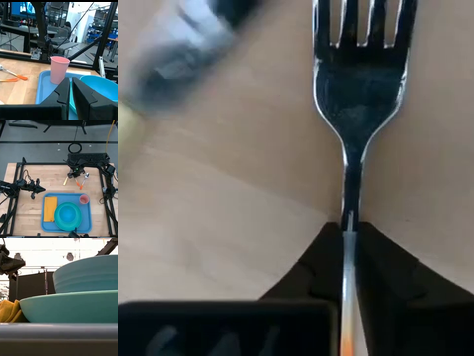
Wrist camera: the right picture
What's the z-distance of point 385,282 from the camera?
6.5 cm

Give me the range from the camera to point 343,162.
10.0 cm

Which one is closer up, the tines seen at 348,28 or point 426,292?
Point 426,292

